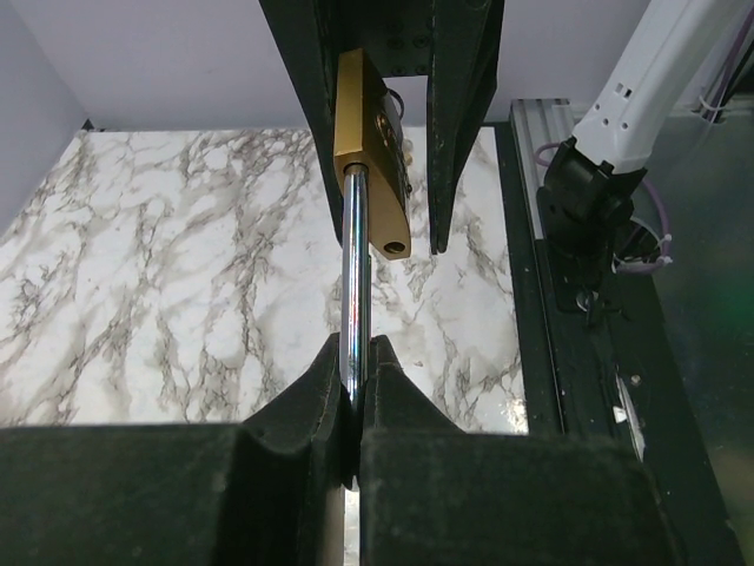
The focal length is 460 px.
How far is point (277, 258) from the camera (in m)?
0.597
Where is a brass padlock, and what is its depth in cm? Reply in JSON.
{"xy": [368, 123], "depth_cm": 13.2}
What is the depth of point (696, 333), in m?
0.497
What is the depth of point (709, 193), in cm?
60.6
